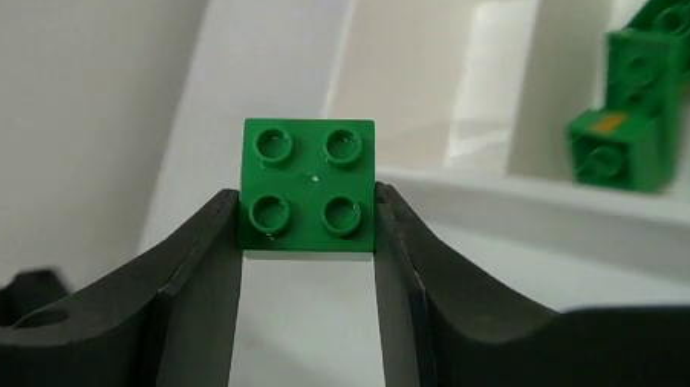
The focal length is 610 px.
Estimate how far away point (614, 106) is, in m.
0.270
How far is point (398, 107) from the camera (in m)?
0.358
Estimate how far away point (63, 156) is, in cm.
73.2
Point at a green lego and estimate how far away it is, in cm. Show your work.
Location: (308, 170)
Endpoints: (240, 185), (374, 185)
Apparent size = 374 - 240 = 134 px
Real size ≈ 3.1 cm
Depth = focal length × real size / apparent size = 610 × 3.1 / 134 = 14.1 cm
